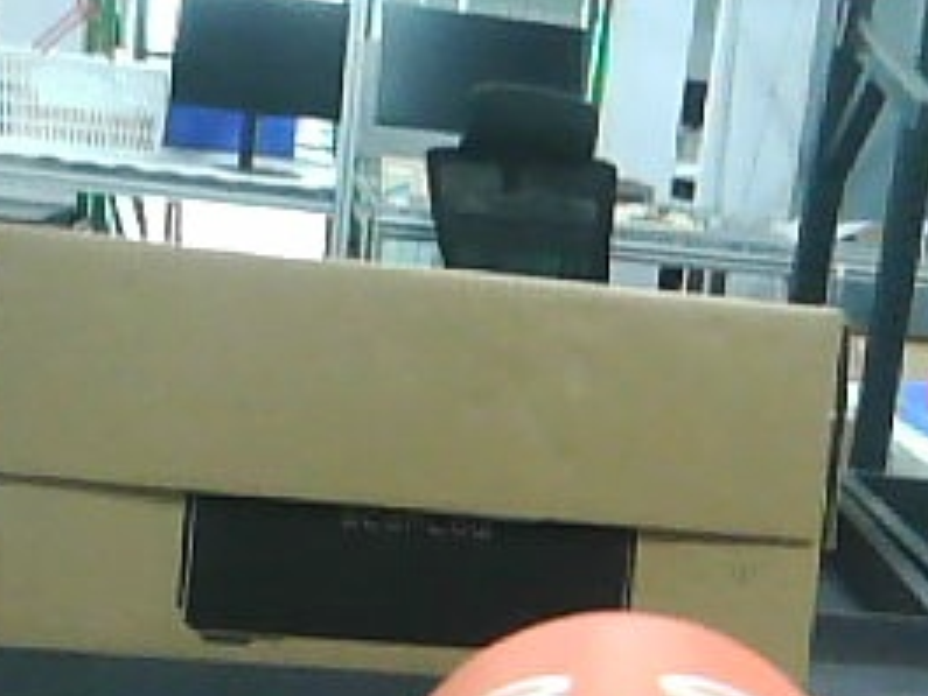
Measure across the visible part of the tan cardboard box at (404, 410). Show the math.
Physical size ≈ 21.3 cm
Edge pixels: (386, 667), (414, 269)
Size in pixels = sqrt((414 - 386)^2 + (667 - 269)^2) = 399 px
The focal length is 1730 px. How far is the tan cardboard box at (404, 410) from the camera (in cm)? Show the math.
Depth = focal length * physical size / size in pixels = 1730 * 21.3 / 399 = 92.4 cm
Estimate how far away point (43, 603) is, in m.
0.894
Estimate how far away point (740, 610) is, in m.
0.955
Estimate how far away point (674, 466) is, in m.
0.936
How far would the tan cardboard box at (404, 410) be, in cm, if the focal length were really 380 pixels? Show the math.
Depth = focal length * physical size / size in pixels = 380 * 21.3 / 399 = 20.3 cm
